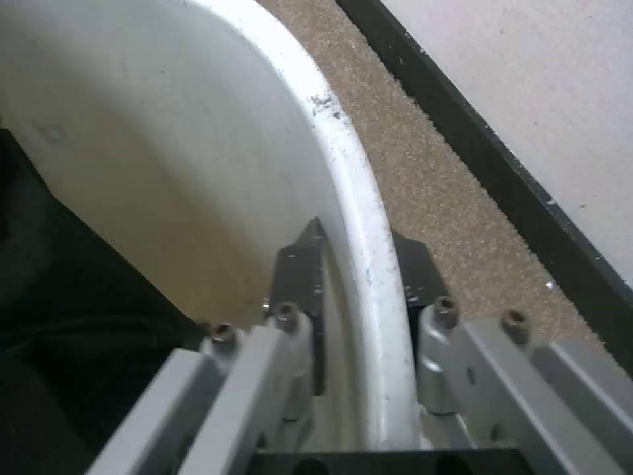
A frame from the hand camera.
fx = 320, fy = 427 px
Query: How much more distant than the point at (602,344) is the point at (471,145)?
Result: About 6.5 cm.
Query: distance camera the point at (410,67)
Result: About 40.6 cm.
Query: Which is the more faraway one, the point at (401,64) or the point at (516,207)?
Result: The point at (401,64).
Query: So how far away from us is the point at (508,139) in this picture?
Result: About 33.6 cm.
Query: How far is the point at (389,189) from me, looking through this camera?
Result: About 38.8 cm.
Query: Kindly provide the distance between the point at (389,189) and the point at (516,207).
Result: About 13.7 cm.
